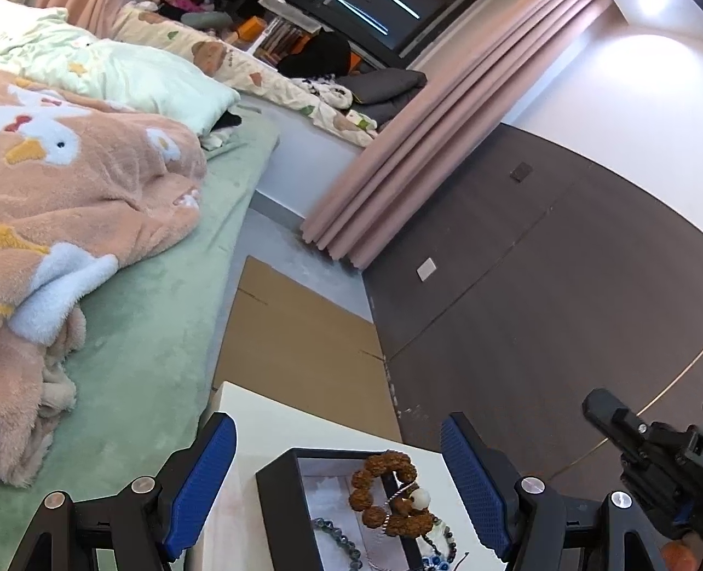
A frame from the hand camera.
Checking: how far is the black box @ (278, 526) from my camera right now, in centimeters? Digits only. 19.1
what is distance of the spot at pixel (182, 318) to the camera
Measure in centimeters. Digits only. 31.1
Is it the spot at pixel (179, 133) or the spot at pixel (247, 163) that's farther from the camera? spot at pixel (247, 163)
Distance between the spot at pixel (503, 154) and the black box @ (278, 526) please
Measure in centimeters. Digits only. 162.7
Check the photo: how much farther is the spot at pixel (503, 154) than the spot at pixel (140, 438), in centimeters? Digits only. 119.3
